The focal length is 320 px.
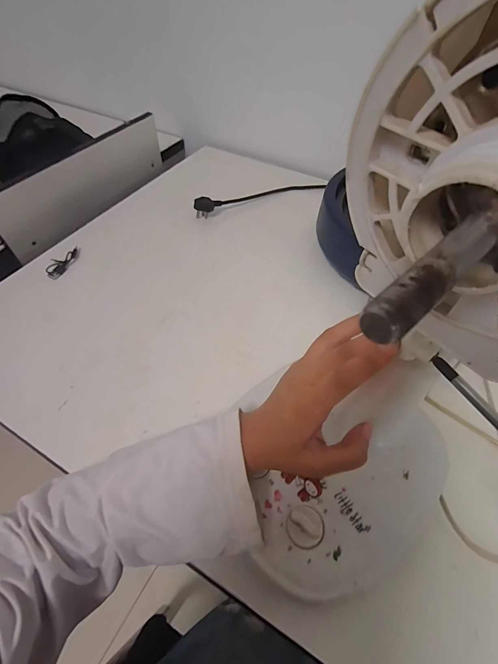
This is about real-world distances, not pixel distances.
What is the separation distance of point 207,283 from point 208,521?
13.09 inches

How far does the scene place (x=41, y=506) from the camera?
257 millimetres

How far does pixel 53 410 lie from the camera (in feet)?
1.181

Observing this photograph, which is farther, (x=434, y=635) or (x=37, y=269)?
(x=37, y=269)

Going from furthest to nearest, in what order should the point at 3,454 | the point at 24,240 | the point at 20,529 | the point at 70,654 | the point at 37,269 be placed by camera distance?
the point at 3,454 → the point at 70,654 → the point at 24,240 → the point at 37,269 → the point at 20,529

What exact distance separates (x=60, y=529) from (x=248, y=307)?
317 mm

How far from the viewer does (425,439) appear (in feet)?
1.004

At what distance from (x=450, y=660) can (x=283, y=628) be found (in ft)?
0.437

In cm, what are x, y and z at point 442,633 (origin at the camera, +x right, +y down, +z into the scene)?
(16.0, 24.9, 26.1)

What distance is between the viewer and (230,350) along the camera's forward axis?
411 mm

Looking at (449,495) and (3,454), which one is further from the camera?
(3,454)

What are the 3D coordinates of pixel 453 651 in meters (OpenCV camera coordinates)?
(0.165, 0.258, 0.254)

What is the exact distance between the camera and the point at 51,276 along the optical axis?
481mm

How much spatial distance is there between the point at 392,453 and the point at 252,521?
146 millimetres

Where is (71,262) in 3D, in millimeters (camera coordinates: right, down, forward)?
(-285, -111, 506)

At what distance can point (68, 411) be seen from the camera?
0.362m

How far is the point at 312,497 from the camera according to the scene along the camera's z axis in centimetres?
27.3

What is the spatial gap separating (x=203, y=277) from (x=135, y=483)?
318 mm

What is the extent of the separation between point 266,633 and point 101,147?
791mm

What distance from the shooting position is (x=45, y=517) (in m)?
0.251

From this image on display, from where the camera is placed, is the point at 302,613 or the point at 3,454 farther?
the point at 3,454

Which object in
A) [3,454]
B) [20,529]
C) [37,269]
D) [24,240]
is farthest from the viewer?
[3,454]

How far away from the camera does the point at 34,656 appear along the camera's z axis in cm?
24.5
